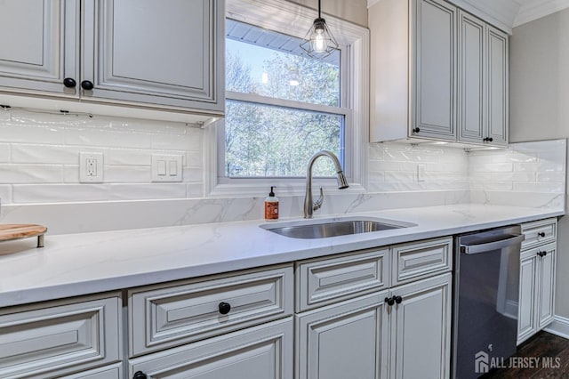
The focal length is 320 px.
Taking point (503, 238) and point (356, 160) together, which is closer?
point (503, 238)

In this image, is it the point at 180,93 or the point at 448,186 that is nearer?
the point at 180,93

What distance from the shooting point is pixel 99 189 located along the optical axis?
53.2 inches

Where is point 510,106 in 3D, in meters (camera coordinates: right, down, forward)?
(1.81, -0.67, 2.55)

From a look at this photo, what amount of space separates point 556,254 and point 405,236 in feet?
5.88

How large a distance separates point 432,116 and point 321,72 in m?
0.76

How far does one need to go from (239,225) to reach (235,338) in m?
0.65

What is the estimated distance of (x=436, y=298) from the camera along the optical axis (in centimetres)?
148

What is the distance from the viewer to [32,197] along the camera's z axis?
4.05 feet

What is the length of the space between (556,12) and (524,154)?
104cm

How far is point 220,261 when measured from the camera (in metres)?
0.91

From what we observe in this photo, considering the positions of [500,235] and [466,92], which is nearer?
[500,235]

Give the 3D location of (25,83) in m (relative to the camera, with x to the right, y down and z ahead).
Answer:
(-0.79, -0.32, 0.97)

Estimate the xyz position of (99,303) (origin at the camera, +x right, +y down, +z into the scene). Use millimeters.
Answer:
(-443, 273, 761)

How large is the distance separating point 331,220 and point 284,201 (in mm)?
292

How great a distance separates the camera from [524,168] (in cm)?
251

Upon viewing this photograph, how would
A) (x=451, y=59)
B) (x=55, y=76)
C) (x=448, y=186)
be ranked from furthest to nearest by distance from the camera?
(x=448, y=186), (x=451, y=59), (x=55, y=76)

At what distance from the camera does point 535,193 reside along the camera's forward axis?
8.03 ft

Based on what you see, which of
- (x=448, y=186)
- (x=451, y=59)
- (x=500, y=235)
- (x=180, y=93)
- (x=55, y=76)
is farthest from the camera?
(x=448, y=186)

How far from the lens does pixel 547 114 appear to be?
238 centimetres

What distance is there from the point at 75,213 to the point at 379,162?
5.92 feet

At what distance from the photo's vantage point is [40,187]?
4.09 ft

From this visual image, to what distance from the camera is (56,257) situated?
930 mm
